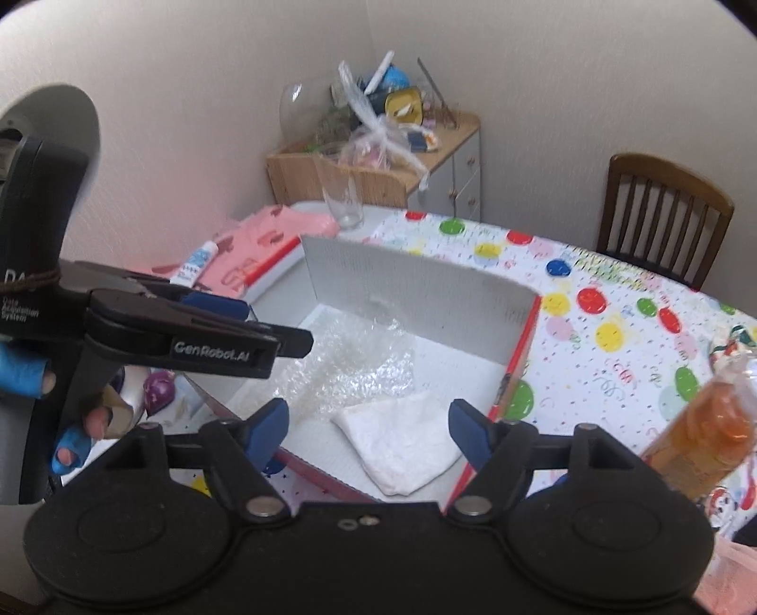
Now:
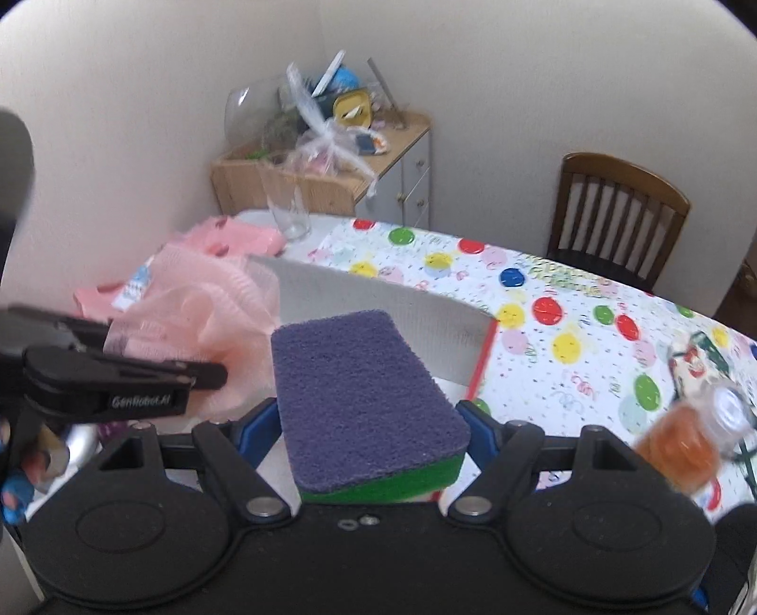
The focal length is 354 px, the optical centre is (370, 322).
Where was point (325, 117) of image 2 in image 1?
[377, 113]
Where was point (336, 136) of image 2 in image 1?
[388, 131]
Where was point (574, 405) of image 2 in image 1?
[615, 392]
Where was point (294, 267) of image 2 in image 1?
[347, 246]
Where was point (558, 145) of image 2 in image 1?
[606, 147]
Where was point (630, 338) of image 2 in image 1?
[672, 330]
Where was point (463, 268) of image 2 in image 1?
[511, 258]
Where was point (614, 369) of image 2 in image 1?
[656, 360]
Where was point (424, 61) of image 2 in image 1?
[472, 61]
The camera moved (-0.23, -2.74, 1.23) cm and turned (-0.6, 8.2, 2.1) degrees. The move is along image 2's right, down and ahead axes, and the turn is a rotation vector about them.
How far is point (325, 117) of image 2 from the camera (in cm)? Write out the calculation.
In image 1: (377, 113)
Lens distortion: too large to triangulate
Depth: about 73.0 cm
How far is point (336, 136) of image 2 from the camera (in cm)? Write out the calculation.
In image 1: (388, 131)
Lens distortion: too large to triangulate
Depth: about 66.5 cm
